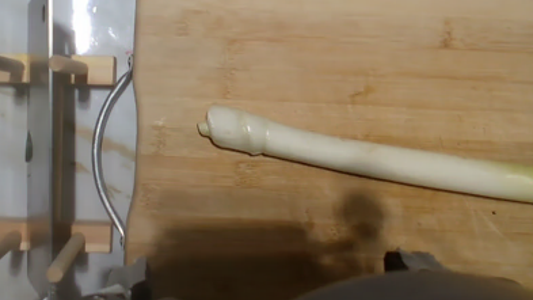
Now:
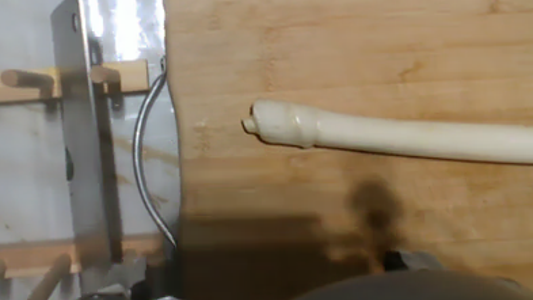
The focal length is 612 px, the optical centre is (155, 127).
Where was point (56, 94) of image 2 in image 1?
[25, 80]
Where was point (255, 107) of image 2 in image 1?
[210, 113]
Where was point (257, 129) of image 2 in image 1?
[209, 133]
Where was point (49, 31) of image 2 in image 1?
[26, 20]
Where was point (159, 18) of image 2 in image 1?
[131, 19]
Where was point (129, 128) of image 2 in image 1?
[92, 119]
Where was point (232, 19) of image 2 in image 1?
[199, 27]
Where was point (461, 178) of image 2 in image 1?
[399, 200]
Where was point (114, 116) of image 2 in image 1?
[80, 106]
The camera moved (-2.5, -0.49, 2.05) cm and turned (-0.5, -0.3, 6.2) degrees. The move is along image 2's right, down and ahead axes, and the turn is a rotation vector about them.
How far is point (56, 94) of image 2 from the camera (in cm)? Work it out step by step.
Same point in image 1: (25, 80)
Lens distortion: small
With the camera's turn undone = (25, 80) rotated by (0.5, 0.3, -6.2) degrees = (24, 89)
Parallax in x = 24 - 56 = -32 px
Pixels from centre = 24 - 155 = -131 px
Depth = (focal length * move right - pixels from centre * move ahead) / parallax = (612 * (-2.5) - (-131) * 2.05) / (-32) = (-1530 - (-268.55)) / (-32) = -1261.45 / (-32) = 39.4 cm
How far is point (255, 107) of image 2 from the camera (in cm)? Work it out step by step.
Same point in image 1: (210, 113)
Lens distortion: small
With the camera's turn undone = (210, 113) rotated by (0.5, 0.3, -6.2) degrees = (211, 102)
Parallax in x = 211 - 255 = -44 px
Pixels from centre = 211 - 155 = 56 px
Depth = (focal length * move right - pixels from centre * move ahead) / parallax = (612 * (-2.5) - 56 * 2.05) / (-44) = (-1530 - 114.8) / (-44) = -1644.8 / (-44) = 37.4 cm
